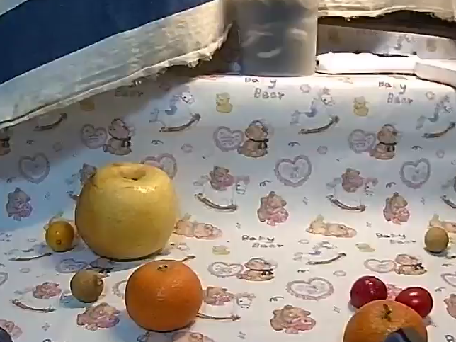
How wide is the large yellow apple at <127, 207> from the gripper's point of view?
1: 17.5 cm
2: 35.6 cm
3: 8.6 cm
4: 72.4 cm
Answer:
3
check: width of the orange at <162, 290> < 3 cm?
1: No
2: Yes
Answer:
1
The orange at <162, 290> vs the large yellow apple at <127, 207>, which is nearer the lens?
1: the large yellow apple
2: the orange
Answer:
2
